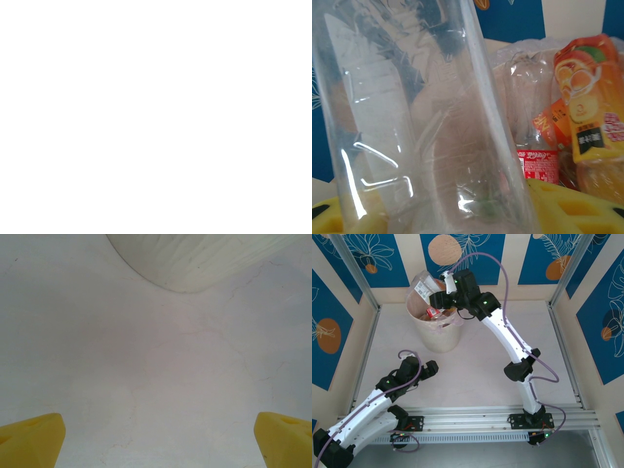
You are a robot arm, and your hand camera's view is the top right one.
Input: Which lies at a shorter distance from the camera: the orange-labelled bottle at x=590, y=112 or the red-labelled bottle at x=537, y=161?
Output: the orange-labelled bottle
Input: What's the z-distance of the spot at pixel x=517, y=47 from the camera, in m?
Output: 0.274 meters
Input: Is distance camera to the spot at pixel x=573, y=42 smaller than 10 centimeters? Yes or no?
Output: no
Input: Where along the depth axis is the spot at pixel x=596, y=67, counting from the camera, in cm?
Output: 17.8 centimeters
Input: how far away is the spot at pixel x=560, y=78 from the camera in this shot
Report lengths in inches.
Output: 8.1 inches
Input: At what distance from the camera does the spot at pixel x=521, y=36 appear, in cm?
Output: 53.2 centimeters
